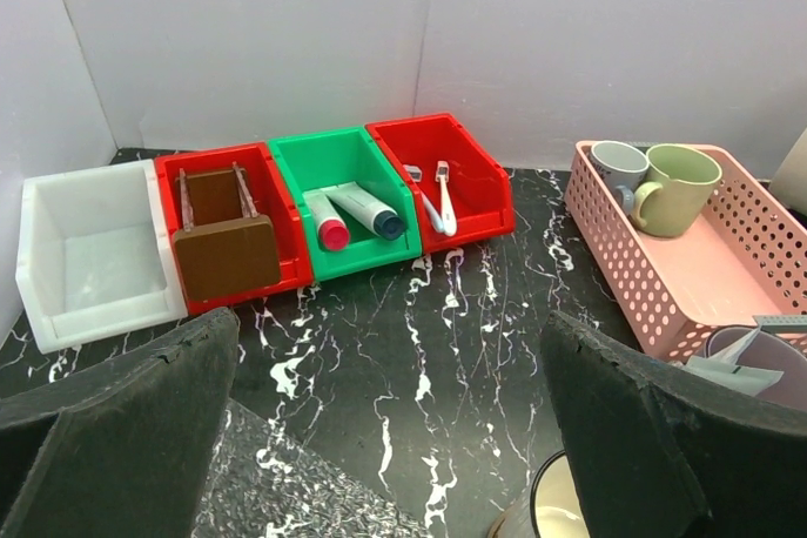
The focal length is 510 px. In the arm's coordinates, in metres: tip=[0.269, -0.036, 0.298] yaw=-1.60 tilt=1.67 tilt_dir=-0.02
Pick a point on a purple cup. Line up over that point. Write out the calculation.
Purple cup: at (801, 391)
Spot straight below the gripper: below the picture
Gap right in the picture ≈ 0.326 m
Gap up in the picture ≈ 0.106 m
Picture right, in the arm's axes = (cos(yaw), sin(yaw)) = (cos(-1.60), sin(-1.60)) = (-0.029, -1.000)
Picture up, in the arm's axes = (-sin(yaw), cos(yaw)) = (1.000, -0.029)
Move = gap right × picture right + gap up × picture up = 0.326 × (-0.029, -1.000) + 0.106 × (1.000, -0.029) = (0.097, -0.329) m
New position = tip + move = (0.269, -0.036) + (0.097, -0.329) = (0.366, -0.365) m
Distance to move = √(0.097² + (-0.329)²) = 0.343 m
Lined up before the move (within 0.02 m)? 0.343 ≥ 0.02, so no
